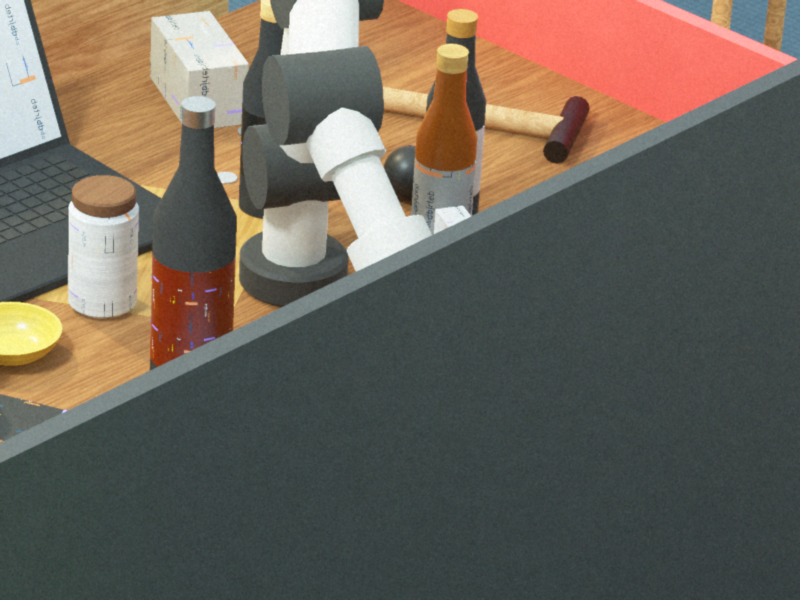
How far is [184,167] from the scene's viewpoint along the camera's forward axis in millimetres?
3165

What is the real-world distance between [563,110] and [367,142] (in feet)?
2.279

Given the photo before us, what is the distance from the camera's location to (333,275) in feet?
11.278

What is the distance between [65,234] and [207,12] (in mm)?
417

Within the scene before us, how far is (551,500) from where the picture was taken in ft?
10.256

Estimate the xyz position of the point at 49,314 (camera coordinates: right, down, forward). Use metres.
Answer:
(-0.332, 0.014, 3.353)

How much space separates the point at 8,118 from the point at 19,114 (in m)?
0.014

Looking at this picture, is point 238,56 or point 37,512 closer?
point 37,512

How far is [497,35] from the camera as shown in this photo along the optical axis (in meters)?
3.958

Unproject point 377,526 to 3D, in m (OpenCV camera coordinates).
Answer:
(-0.019, 0.188, 2.938)

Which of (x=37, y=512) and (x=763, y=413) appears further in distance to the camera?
(x=763, y=413)

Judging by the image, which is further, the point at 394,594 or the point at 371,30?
the point at 371,30

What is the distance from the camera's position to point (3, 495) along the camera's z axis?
8.409 feet

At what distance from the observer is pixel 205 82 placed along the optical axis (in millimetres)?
3721

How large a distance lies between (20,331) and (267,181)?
0.899 ft

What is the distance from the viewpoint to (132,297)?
134.03 inches

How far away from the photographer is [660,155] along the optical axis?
3040 millimetres
